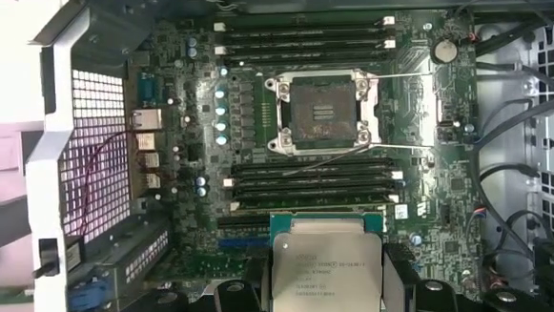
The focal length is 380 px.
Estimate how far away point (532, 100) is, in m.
0.365
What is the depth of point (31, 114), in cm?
35.4
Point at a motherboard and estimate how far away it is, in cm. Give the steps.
Location: (329, 111)
Edges: (139, 155), (465, 152)
Size in pixels = √((465 − 139)² + (155 − 152)²) = 326 px
Physical size ≈ 29.5 cm
Distance = focal length × physical size ÷ size in pixels = 380 × 29.5 ÷ 326 = 34.4 cm
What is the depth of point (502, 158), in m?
0.366
